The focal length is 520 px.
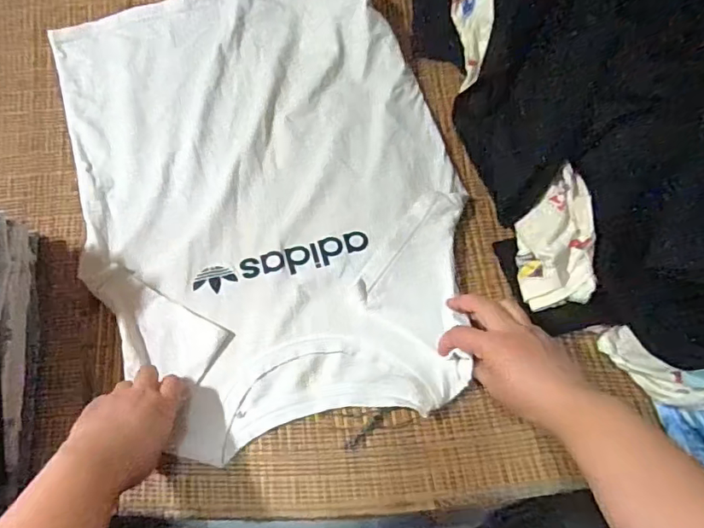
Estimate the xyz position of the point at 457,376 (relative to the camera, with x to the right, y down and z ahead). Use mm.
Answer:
(94, 106, 499)

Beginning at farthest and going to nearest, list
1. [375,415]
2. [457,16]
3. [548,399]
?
[457,16]
[375,415]
[548,399]

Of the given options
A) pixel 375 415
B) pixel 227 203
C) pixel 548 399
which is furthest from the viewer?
pixel 227 203

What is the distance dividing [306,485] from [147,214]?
0.328 metres

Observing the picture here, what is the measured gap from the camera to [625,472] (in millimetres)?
368

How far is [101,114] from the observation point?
0.577 metres

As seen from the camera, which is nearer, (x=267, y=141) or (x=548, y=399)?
(x=548, y=399)

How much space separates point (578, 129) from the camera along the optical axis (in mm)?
571

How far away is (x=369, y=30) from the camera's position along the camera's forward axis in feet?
2.041

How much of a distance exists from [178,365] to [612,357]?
409 millimetres

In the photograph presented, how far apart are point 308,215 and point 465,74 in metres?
0.262

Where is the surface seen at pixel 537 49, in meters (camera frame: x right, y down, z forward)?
(0.188, -0.224, 0.597)

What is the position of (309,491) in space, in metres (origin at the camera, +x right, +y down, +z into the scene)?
(-0.040, 0.201, 0.445)

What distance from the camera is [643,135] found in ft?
1.743

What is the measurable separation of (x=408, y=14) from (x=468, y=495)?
0.557m

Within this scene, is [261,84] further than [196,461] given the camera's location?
Yes

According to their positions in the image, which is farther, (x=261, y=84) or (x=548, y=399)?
(x=261, y=84)

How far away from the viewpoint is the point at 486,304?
1.650 ft

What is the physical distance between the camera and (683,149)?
0.506 m

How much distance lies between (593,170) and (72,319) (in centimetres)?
54.3

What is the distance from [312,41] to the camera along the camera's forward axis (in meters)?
0.634

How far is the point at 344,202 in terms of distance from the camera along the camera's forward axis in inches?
22.92

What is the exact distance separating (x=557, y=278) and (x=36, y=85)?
24.27 inches
